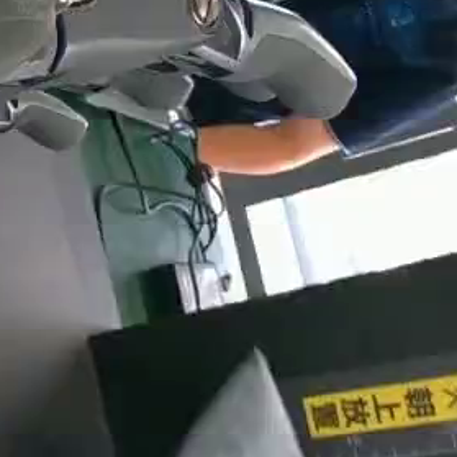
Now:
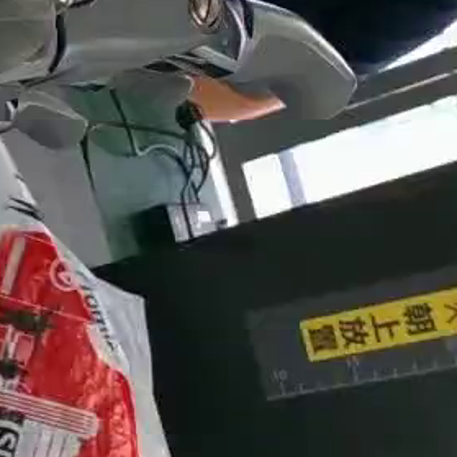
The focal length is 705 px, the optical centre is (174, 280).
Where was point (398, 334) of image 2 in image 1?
[399, 417]
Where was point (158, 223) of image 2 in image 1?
[165, 282]
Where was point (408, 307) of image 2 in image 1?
[409, 390]
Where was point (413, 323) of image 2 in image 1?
[414, 406]
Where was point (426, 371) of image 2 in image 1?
[426, 453]
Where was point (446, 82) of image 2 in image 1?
[450, 136]
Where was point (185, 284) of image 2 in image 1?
[193, 353]
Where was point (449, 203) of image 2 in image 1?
[453, 292]
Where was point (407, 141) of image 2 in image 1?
[409, 192]
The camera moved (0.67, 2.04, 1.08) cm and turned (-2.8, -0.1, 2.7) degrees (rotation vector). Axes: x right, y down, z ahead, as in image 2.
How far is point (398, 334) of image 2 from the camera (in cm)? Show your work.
Match in image 1: (399, 417)
Lens distortion: small
With the camera's turn undone = (399, 417) rotated by (2.8, 0.1, -2.7) degrees = (404, 371)
Shift in y = 371 - 334 = 37 px
Pixels from centre = 371 - 280 = 91 px
Depth = (focal length * move down - pixels from centre * move ahead) / shift = (705 * 2.04 - 91 * 1.08) / 37 = (1438.2 - 98.28) / 37 = 1339.92 / 37 = 36.2 cm
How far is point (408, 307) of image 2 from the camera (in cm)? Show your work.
Match in image 1: (409, 390)
Lens distortion: small
With the camera's turn undone = (409, 390) rotated by (2.8, 0.1, -2.7) degrees = (413, 344)
Shift in y = 344 - 307 = 37 px
Pixels from centre = 344 - 280 = 64 px
Depth = (focal length * move down - pixels from centre * move ahead) / shift = (705 * 2.04 - 64 * 1.08) / 37 = (1438.2 - 69.12) / 37 = 1369.08 / 37 = 37.0 cm
